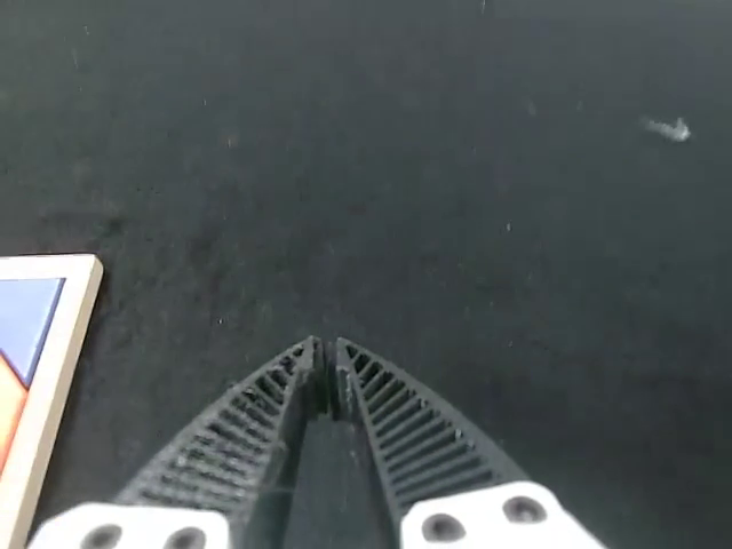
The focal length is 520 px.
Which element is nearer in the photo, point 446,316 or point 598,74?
point 446,316

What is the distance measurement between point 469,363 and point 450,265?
4.6 cm

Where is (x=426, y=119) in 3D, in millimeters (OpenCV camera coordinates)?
(36, -79, 279)

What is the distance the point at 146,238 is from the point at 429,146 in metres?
0.146

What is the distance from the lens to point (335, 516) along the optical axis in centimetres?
17.5

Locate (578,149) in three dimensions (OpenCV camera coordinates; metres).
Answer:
(0.112, -0.060, 0.267)

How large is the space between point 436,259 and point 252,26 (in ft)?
0.660

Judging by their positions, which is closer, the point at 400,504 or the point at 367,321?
the point at 400,504

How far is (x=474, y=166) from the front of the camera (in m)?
0.262

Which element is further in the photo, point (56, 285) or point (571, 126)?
point (571, 126)

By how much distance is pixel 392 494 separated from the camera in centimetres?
8.2

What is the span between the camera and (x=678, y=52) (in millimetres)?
306

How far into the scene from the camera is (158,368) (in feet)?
0.678

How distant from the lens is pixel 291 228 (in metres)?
0.243

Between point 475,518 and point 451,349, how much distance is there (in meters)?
0.138

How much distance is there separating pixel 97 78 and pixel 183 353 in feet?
0.625

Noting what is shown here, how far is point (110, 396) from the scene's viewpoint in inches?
7.88

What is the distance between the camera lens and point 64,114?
0.288 meters

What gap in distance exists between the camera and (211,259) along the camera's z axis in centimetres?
23.4

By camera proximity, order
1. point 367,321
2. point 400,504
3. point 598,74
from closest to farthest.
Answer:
point 400,504, point 367,321, point 598,74

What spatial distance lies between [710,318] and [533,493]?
0.182 metres

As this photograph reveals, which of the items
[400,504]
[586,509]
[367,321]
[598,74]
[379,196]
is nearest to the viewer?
[400,504]

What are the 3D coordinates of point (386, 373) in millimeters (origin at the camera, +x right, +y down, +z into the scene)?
(6, 23, 113)
